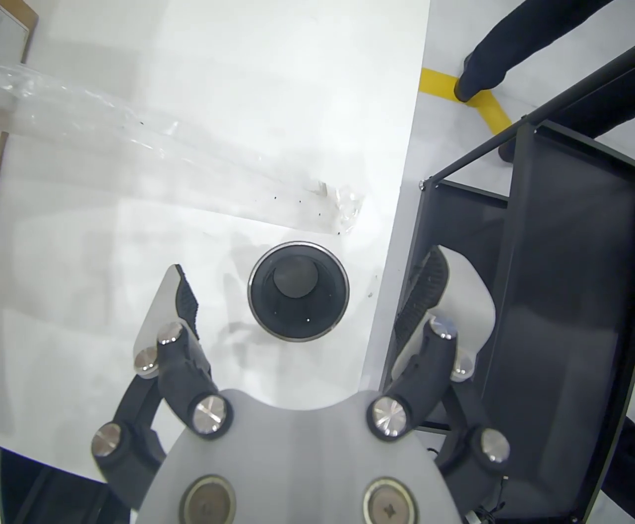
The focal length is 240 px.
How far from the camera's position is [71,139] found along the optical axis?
175mm

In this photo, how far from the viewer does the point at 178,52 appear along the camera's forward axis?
0.178 metres

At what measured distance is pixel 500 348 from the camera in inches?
15.69

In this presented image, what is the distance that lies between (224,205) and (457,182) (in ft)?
2.716

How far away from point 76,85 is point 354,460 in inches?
11.72

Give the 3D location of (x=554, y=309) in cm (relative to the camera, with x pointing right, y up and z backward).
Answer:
(46.6, -10.8, -41.2)

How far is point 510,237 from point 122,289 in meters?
0.565

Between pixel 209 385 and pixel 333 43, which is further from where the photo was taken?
pixel 333 43

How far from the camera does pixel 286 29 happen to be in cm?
18.1

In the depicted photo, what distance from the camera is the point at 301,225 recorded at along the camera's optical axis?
0.608 ft

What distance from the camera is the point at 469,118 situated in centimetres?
84.9

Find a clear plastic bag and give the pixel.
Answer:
(173, 144)

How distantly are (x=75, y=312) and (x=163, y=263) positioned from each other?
83 mm

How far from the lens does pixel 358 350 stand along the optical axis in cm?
18.9

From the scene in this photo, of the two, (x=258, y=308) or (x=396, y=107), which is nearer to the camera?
(x=258, y=308)

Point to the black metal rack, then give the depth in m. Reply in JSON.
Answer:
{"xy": [560, 298], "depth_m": 0.413}

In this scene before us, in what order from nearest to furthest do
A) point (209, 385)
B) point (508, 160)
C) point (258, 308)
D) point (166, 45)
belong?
point (209, 385)
point (258, 308)
point (166, 45)
point (508, 160)

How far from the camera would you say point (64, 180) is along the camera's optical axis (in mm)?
176

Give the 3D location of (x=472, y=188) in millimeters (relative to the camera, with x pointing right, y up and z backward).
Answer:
(542, 215, -762)
